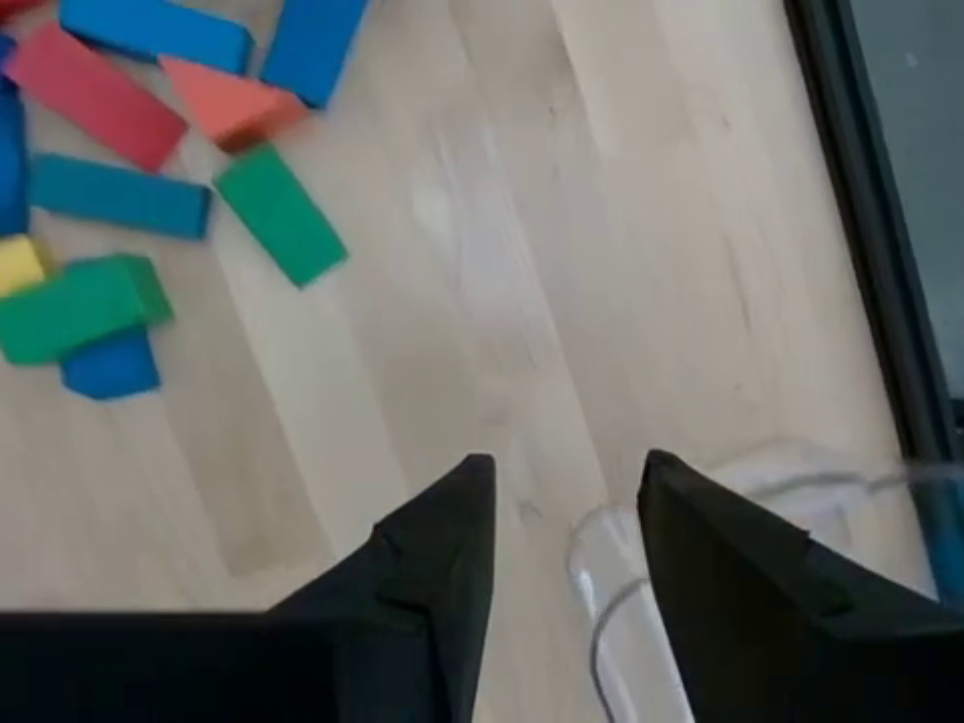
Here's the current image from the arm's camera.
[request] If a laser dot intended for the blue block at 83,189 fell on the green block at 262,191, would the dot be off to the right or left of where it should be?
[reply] Right
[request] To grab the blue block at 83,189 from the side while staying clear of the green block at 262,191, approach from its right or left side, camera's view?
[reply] Left
